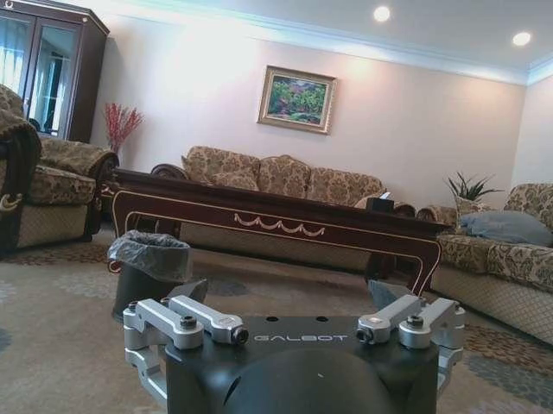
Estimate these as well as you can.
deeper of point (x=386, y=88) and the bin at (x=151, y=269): point (x=386, y=88)
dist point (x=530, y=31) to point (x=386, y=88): 1.36 m
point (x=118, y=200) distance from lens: 1.62 m
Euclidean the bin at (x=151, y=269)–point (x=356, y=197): 2.69 m
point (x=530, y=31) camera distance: 3.22 m
